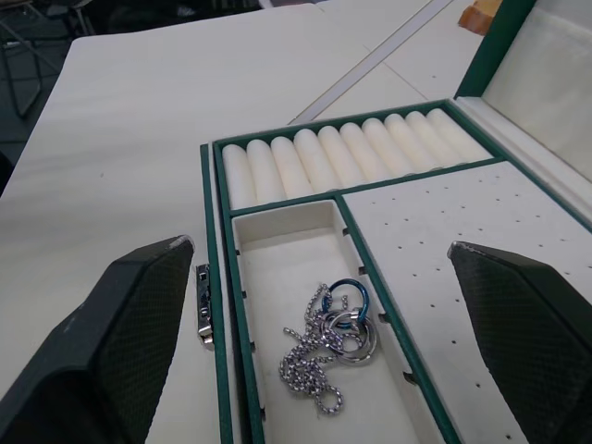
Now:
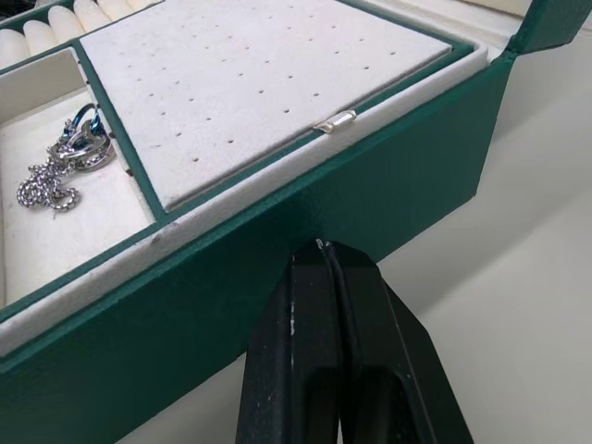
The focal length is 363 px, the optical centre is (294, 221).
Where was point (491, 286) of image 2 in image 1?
out of view
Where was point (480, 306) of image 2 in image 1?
out of view
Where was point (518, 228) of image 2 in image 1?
out of view
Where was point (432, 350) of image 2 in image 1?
on the gripper
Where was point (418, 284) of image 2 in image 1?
out of view
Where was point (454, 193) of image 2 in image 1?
out of view
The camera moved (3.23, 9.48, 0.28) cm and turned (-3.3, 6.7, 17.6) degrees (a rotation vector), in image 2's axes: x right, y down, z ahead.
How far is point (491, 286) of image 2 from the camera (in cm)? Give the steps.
Match in image 1: out of view, so can't triangulate
Depth by eye ≈ 12.1 cm
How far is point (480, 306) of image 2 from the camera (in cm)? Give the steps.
Match in image 1: out of view, so can't triangulate
Depth by eye ≈ 11.8 cm
